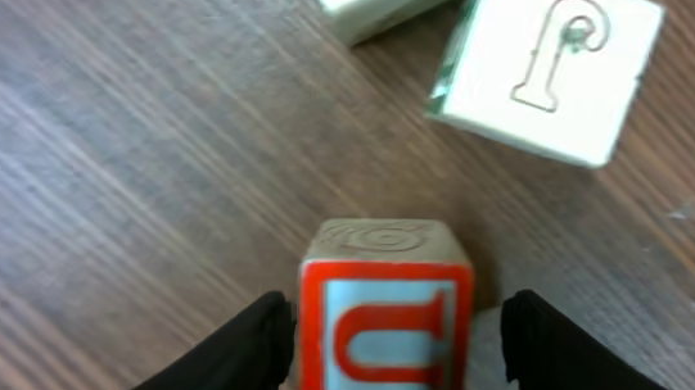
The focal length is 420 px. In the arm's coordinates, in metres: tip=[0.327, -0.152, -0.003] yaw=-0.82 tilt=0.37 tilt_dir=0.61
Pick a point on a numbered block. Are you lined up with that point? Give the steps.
Numbered block: pixel (386, 276)
Going straight down, the gripper lands at: (399, 313)
Error right in the image ≈ -0.003 m
Error up in the image ≈ 0.017 m
Image right, in the arm's axes = (cos(yaw), sin(yaw)) = (cos(-0.82), sin(-0.82)) = (0.682, -0.731)
Image up, in the arm's axes = (-sin(yaw), cos(yaw)) = (0.731, 0.682)
Move = error right × image right + error up × image up = -0.003 × (0.682, -0.731) + 0.017 × (0.731, 0.682) = (0.010, 0.014) m
New position = tip + move = (0.327, -0.152) + (0.010, 0.014) = (0.337, -0.138) m
Length of the move = √(0.010² + 0.014²) = 0.017 m
Lined up (within 0.02 m)? 0.017 < 0.02, so yes
